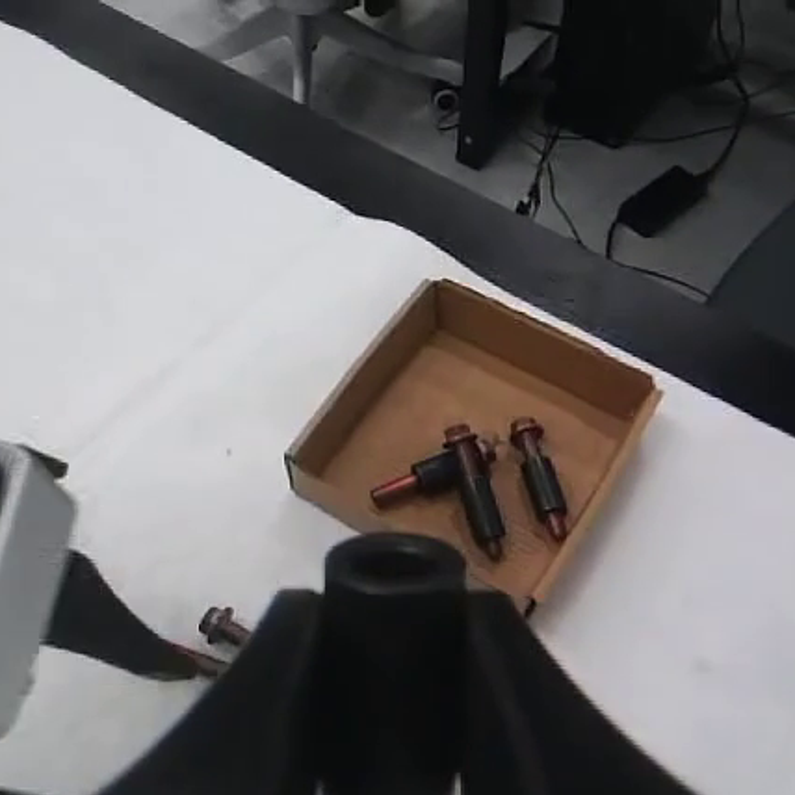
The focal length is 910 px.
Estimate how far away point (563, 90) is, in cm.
167.7
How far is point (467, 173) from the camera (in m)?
1.666
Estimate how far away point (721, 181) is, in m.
1.662
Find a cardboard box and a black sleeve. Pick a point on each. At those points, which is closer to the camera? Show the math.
Cardboard box: at (342, 415), depth ≈ 51.5 cm
Black sleeve: at (392, 745), depth ≈ 10.8 cm
Compare the depths: 10.8 < 51.5
Closer: black sleeve
